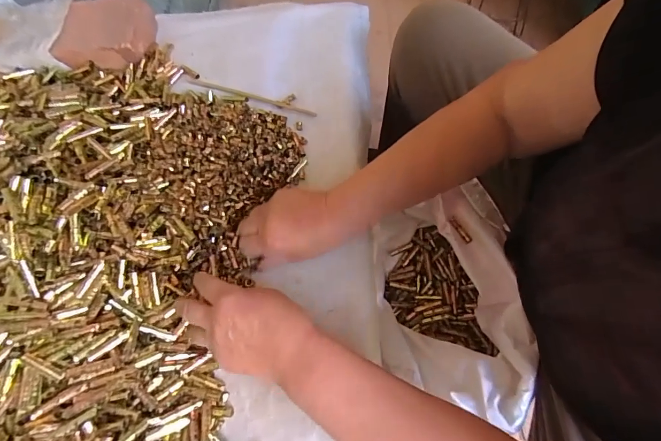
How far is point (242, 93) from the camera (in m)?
0.559
